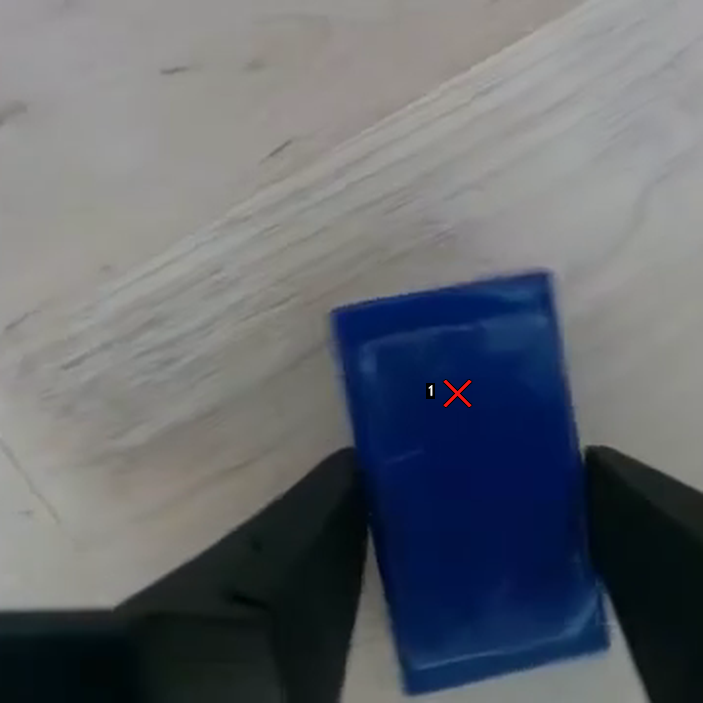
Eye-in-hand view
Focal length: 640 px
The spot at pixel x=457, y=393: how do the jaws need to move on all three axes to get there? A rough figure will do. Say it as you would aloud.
left zero centimetres, up two centimetres, back two centimetres
